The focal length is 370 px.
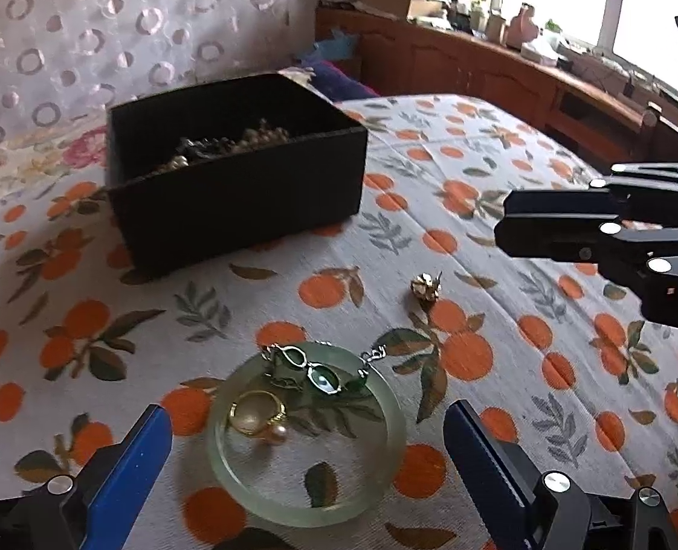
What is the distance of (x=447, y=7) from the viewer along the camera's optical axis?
1.45 meters

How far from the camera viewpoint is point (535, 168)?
0.31m

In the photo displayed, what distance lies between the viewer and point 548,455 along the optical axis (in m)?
0.12

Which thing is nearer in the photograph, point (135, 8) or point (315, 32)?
point (135, 8)

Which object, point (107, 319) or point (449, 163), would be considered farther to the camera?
point (449, 163)

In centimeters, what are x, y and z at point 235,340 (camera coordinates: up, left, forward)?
(-2.8, 4.4, 15.3)

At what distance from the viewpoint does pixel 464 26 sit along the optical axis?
145.9 cm

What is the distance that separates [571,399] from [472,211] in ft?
0.45

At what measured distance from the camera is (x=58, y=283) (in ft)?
0.54

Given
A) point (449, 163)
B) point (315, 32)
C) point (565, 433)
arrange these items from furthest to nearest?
1. point (315, 32)
2. point (449, 163)
3. point (565, 433)

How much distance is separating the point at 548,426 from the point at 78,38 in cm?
214.4

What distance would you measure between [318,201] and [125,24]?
1983 millimetres

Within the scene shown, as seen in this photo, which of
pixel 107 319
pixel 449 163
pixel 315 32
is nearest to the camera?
pixel 107 319

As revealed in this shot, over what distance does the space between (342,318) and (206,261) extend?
77 millimetres

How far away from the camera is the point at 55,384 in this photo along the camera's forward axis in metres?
0.12

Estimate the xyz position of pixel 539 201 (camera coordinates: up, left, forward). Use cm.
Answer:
(3.4, -9.0, 14.8)

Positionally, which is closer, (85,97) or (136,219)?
(136,219)

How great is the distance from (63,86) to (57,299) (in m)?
1.97

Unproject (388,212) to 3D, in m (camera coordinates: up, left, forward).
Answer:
(0.039, -0.031, 0.226)

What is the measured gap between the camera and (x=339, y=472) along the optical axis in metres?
0.12

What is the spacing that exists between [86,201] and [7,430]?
0.17m

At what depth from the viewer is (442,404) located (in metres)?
0.14

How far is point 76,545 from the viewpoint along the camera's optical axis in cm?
4.2
